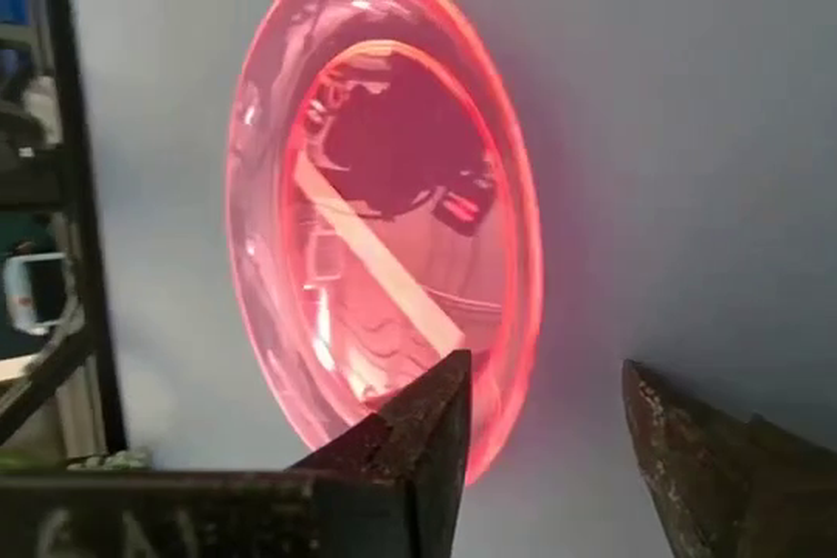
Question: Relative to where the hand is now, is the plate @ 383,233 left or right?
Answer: left

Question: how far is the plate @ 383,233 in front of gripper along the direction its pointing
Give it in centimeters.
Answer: approx. 6.2 centimetres

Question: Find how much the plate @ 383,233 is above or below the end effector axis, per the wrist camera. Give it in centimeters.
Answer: up: 1.3 centimetres

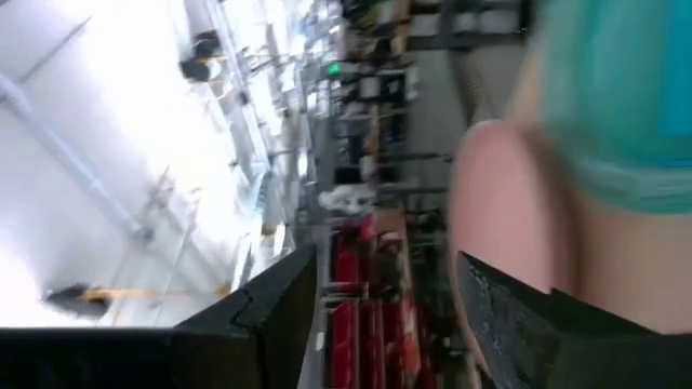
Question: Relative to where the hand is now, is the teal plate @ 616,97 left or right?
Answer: right

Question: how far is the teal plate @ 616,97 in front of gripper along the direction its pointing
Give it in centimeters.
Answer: approx. 7.7 centimetres

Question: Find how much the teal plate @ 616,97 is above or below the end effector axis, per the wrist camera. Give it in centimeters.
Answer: up: 4.2 centimetres

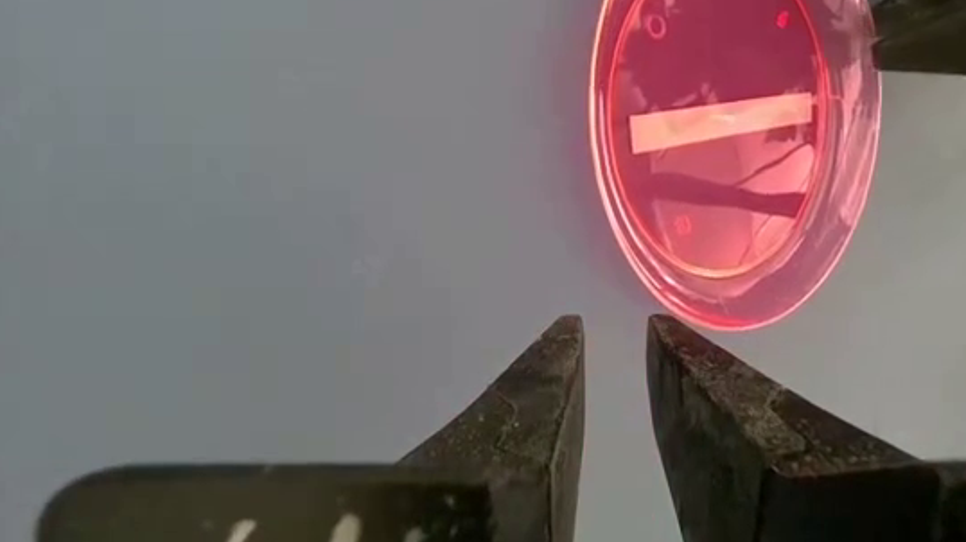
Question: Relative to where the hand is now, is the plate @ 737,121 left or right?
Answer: right

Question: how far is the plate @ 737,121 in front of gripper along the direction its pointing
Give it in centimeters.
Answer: approx. 12.3 centimetres

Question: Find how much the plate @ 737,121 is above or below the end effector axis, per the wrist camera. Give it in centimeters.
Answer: up: 2.4 centimetres

